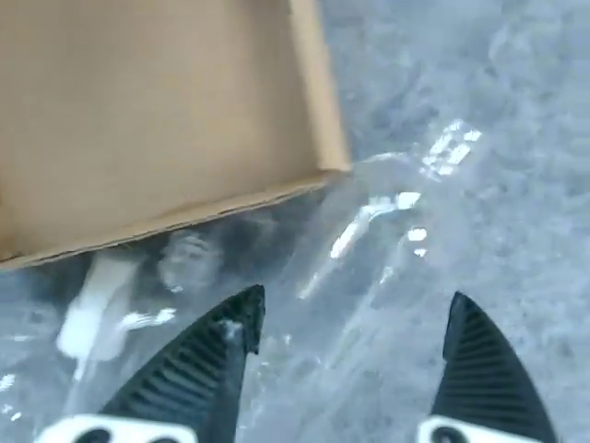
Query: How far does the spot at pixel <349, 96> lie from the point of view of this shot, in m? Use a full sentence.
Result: The spot at pixel <349, 96> appears at a camera distance of 0.142 m.
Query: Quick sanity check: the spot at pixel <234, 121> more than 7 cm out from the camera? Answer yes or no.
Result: yes
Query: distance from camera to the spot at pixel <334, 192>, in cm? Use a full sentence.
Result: The spot at pixel <334, 192> is at a depth of 14.7 cm.
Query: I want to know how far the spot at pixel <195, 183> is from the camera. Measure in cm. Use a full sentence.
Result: The spot at pixel <195, 183> appears at a camera distance of 15.5 cm.
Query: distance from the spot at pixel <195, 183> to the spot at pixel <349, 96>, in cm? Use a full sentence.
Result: The spot at pixel <195, 183> and the spot at pixel <349, 96> are 6.4 cm apart.
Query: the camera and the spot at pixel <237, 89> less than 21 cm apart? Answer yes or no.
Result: yes
